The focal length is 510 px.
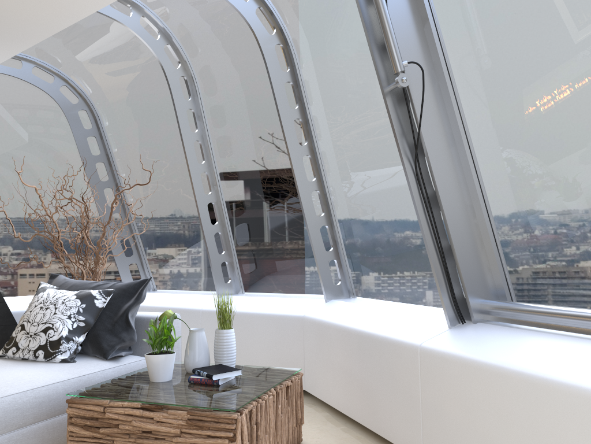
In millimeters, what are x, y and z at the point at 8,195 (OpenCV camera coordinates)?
(-2922, -268, 5220)

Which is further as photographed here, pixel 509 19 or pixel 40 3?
pixel 40 3

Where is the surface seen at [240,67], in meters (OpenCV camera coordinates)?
(-0.48, -1.34, 4.44)

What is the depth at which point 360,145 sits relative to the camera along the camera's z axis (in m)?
3.58

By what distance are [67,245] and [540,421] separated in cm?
496

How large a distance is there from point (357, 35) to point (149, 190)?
10.3 feet

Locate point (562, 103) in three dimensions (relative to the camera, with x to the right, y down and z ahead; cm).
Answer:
(109, -49, 210)

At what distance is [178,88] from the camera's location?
15.2ft

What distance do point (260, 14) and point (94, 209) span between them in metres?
2.95

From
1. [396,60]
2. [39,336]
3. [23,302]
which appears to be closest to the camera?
[396,60]

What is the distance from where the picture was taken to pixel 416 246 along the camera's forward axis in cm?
331

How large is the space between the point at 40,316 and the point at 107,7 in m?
2.43

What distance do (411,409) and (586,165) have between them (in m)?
1.45

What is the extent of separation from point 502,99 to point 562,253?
0.75 metres

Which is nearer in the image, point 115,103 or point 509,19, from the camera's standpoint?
point 509,19

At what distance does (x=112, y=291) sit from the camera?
3.58 m

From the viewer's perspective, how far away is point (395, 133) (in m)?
2.64

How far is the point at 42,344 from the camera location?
3.28m

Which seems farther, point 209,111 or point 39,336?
point 209,111

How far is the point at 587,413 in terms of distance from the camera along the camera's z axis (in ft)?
5.62

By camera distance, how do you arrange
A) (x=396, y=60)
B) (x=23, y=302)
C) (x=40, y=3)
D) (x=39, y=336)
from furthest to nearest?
(x=23, y=302), (x=40, y=3), (x=39, y=336), (x=396, y=60)

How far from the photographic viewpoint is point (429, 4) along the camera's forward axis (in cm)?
260

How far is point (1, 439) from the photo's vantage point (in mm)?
2577
